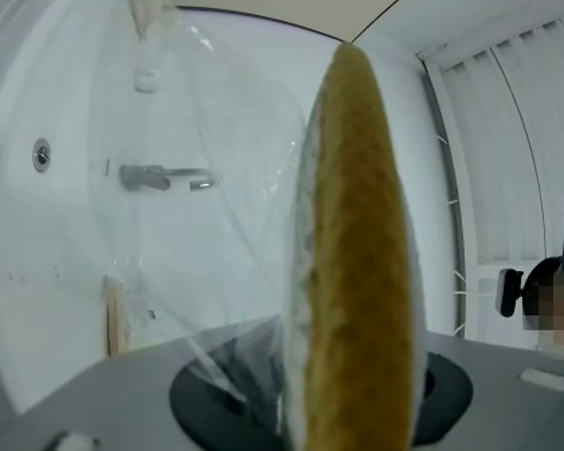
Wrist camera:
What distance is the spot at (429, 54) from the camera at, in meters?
1.152 m, roughly.
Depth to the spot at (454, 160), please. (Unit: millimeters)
I'd estimate 1156 mm.
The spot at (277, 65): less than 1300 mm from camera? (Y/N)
Y
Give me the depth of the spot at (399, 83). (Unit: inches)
Close to 43.6 in.
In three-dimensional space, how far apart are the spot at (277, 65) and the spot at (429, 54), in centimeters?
It's about 161.3 cm.
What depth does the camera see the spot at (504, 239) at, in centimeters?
Somewhere near 92.2 cm.
